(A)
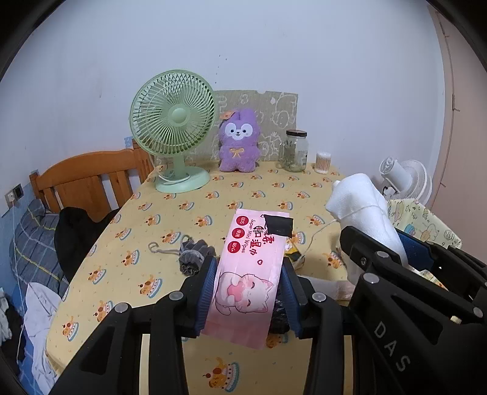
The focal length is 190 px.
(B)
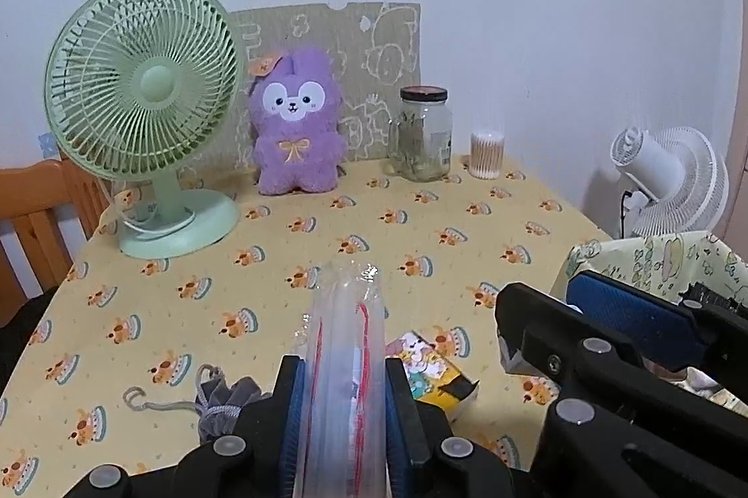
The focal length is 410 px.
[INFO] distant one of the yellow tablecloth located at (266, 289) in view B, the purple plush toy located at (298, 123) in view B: The purple plush toy.
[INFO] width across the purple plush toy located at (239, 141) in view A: 130 millimeters.
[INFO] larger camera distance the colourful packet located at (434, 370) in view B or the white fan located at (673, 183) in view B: The white fan.
